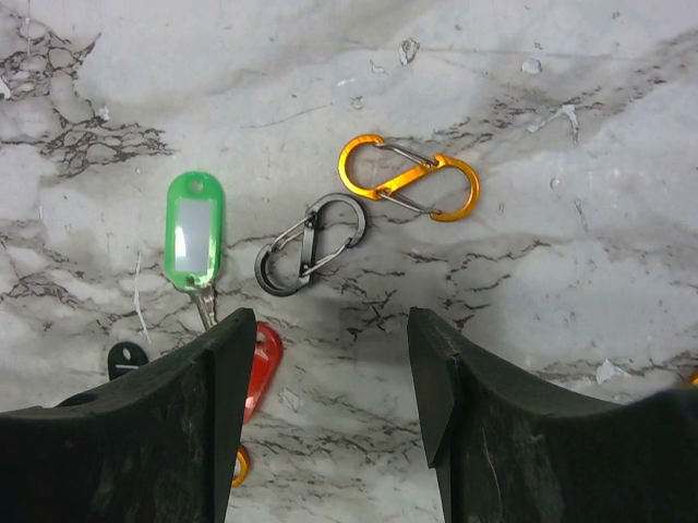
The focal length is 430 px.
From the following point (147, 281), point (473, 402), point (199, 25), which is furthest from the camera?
point (147, 281)

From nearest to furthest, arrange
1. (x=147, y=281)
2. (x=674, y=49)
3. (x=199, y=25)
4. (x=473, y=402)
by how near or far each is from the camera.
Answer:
(x=473, y=402)
(x=674, y=49)
(x=199, y=25)
(x=147, y=281)

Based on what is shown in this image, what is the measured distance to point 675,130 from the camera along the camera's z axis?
0.134 m

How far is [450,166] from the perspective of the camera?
152mm

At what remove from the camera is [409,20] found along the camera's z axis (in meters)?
0.148

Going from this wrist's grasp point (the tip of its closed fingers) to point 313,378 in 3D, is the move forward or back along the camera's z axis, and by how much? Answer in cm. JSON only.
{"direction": "forward", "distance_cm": 3.1}

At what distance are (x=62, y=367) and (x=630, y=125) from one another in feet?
0.872

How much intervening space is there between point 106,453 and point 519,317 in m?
0.137

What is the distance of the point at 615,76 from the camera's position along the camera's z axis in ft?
0.446

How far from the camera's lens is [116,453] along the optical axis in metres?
0.058

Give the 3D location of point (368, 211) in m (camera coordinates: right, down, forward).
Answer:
(0.006, -0.020, 0.163)

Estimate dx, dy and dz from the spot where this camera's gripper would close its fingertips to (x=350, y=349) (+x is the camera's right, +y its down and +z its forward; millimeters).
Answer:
(7, 16, 24)

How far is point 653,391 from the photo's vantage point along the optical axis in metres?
0.149

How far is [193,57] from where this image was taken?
0.170m

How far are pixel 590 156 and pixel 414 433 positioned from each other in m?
0.121

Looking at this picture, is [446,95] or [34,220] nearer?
[446,95]

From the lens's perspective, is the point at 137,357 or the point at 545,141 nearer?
the point at 545,141

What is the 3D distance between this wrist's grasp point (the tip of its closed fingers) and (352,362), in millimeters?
34

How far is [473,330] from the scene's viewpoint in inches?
6.31

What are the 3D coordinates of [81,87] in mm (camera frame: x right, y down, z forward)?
(-117, -76, 184)

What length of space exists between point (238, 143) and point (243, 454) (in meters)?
0.136

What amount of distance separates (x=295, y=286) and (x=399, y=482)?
0.093m

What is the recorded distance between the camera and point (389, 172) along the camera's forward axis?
15.8 centimetres

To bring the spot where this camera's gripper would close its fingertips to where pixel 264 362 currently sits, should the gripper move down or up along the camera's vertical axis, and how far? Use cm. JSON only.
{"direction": "down", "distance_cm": 2.3}

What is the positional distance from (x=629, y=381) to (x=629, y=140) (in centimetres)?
8.3

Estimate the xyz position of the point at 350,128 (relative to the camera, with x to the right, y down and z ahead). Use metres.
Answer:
(0.000, -0.050, 0.159)
